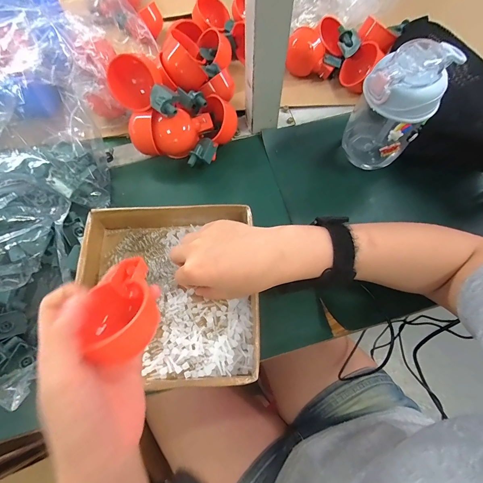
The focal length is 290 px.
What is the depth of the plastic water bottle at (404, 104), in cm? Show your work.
Opposite edges: (445, 42), (351, 163)
Real span ≈ 18.5 cm
Span in the image = sqrt((445 - 351)^2 + (163 - 42)^2) = 153 px
Distance = focal length * real span / span in the image = 290 * 18.5 / 153 = 35.1 cm
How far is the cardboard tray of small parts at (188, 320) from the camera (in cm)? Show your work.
Opposite edges: (167, 206), (167, 390)
Real span ≈ 20.4 cm
Span in the image = 390 - 206 = 184 px
Distance = focal length * real span / span in the image = 290 * 20.4 / 184 = 32.2 cm
